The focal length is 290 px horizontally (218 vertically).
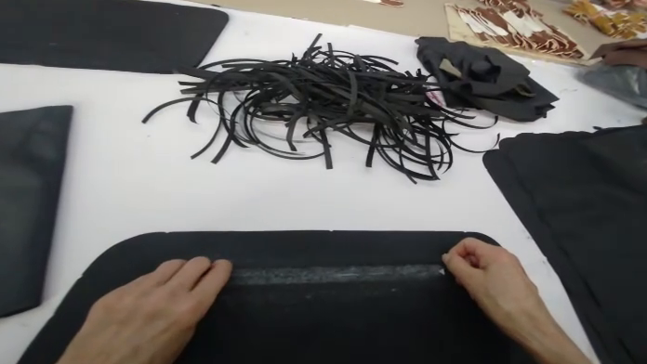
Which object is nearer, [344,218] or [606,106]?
[344,218]

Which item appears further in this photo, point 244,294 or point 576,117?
point 576,117

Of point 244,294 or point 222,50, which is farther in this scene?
point 222,50

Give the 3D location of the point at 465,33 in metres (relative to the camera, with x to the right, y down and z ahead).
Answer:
(0.422, -0.588, 0.701)

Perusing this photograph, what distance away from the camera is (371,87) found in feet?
1.358

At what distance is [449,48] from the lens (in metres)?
0.595

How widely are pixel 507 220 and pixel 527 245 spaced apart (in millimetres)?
44

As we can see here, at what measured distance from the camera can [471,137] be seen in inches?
18.45

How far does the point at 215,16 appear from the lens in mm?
620

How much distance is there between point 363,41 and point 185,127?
1.573 feet

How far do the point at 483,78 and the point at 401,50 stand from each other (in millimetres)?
224

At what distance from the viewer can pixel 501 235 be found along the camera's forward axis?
1.218ft

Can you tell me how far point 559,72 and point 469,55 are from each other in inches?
12.16

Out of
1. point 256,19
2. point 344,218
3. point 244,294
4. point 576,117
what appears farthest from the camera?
point 256,19

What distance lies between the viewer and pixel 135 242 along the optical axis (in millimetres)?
371

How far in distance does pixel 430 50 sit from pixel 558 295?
639 millimetres

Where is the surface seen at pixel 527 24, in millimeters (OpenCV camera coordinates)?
(660, -674, 706)

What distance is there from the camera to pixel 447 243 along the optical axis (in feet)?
1.212

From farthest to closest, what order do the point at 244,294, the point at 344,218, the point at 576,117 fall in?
the point at 576,117, the point at 344,218, the point at 244,294

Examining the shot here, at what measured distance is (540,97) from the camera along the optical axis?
1.606 ft

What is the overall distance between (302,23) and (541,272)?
31.09 inches

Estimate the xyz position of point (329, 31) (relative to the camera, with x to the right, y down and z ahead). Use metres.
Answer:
(0.006, -0.488, 0.633)

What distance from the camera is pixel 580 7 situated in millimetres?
874
